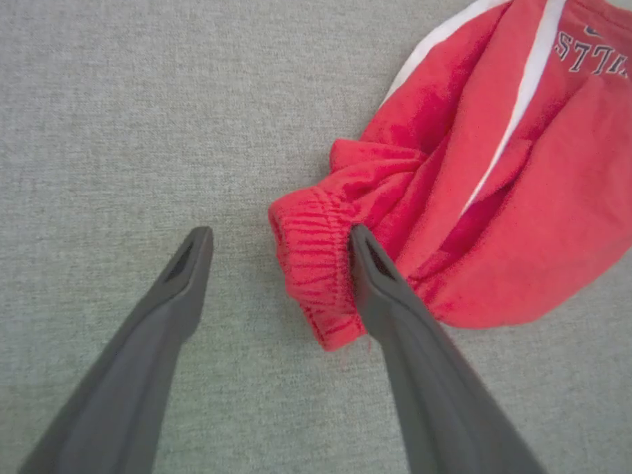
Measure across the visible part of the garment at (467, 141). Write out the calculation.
Actual span: about 12.9 cm
Edge pixels: (406, 62), (580, 287)
Span in the image = sqrt((580 - 406)^2 + (287 - 62)^2) = 284 px
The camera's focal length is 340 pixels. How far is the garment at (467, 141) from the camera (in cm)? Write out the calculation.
Depth = focal length * actual span / span in the image = 340 * 12.9 / 284 = 15.4 cm
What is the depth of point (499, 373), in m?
0.14
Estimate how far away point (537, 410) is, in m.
0.14
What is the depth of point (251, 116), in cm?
15.5
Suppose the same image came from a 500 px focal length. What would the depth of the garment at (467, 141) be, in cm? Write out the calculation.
Depth = focal length * actual span / span in the image = 500 * 12.9 / 284 = 22.7 cm
